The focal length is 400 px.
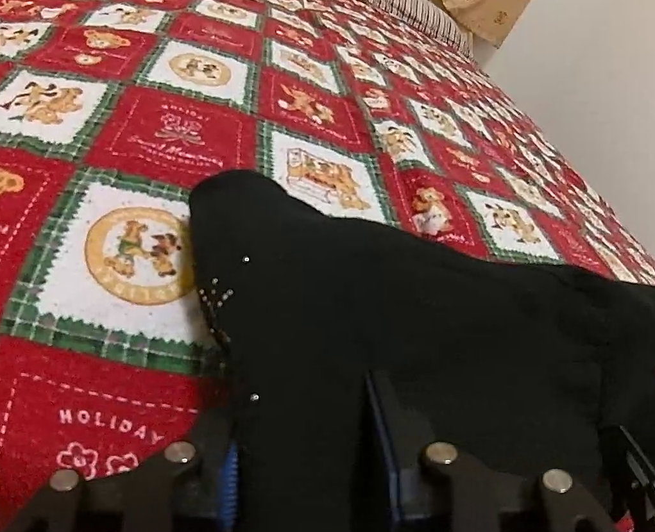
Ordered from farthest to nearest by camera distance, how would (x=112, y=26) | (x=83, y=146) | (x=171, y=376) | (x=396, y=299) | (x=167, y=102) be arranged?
(x=112, y=26), (x=167, y=102), (x=83, y=146), (x=396, y=299), (x=171, y=376)

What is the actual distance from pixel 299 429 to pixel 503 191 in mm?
326

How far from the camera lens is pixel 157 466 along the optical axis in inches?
2.75

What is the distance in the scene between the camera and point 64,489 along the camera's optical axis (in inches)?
2.23

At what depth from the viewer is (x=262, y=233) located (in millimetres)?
143

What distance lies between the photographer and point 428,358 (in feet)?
0.437

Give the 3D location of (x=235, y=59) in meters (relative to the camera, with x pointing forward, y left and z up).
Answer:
(0.297, 0.077, 0.177)

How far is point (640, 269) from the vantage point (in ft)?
1.499

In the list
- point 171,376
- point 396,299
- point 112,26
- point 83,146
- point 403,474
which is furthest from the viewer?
point 112,26

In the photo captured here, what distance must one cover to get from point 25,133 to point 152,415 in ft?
0.529

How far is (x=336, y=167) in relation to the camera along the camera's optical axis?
25.6 cm

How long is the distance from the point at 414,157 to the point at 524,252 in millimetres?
119

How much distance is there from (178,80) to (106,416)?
0.232 m

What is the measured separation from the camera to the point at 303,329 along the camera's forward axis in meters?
0.121

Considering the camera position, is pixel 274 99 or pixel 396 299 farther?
pixel 274 99

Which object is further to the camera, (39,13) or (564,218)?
(564,218)

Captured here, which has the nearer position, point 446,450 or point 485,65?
point 446,450

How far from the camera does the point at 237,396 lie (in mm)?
107

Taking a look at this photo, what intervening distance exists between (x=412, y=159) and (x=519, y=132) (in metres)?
0.576

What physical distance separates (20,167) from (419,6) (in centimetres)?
154.1

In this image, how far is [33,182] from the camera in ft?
0.449

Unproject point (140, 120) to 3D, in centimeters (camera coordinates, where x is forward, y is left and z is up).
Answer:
(19.8, 10.7, 8.5)

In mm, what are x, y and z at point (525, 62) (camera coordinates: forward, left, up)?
(1676, -1048, 1071)
